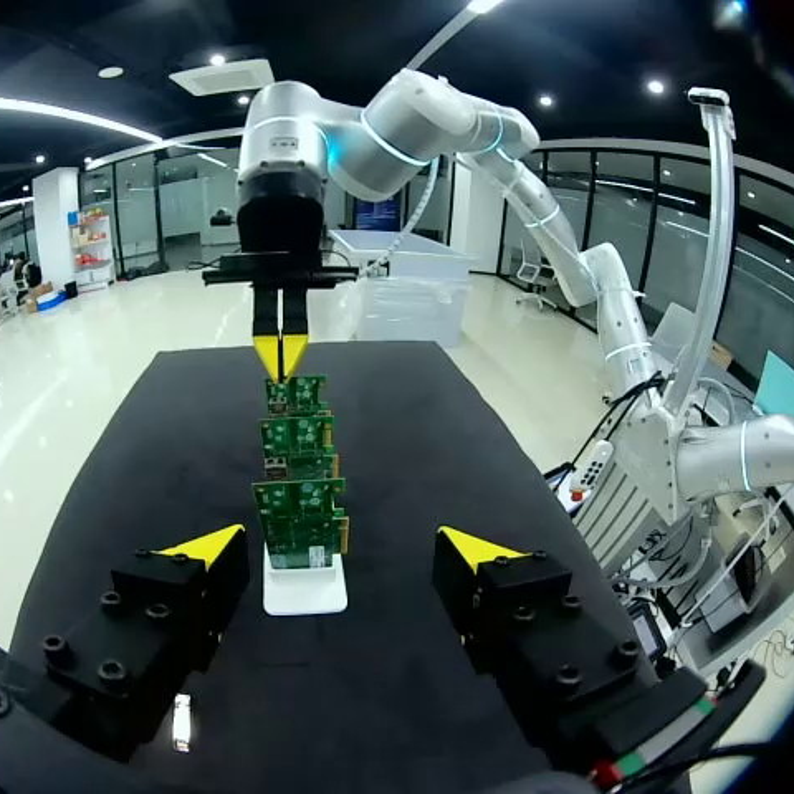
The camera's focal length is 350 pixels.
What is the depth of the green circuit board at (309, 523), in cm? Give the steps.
True span: about 6.6 cm
Edge pixels: (263, 526), (348, 521)
Span in the image = sqrt((348 - 263)^2 + (526 - 521)^2) = 85 px
Depth = focal length * true span / span in the image = 350 * 6.6 / 85 = 27.2 cm
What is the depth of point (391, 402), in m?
0.611
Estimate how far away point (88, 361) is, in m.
2.422
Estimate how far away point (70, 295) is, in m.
4.255
